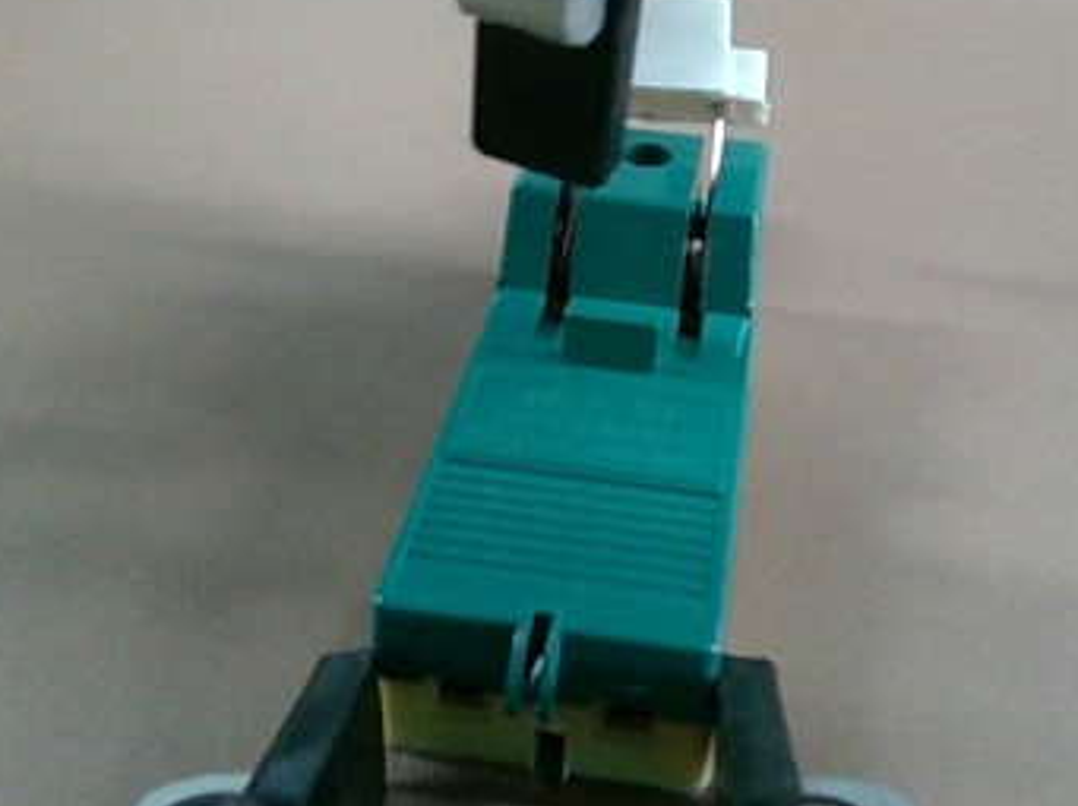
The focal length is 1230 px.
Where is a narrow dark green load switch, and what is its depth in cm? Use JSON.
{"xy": [554, 583], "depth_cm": 15.1}
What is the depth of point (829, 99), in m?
0.349
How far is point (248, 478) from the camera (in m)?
0.206
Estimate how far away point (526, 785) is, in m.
0.161
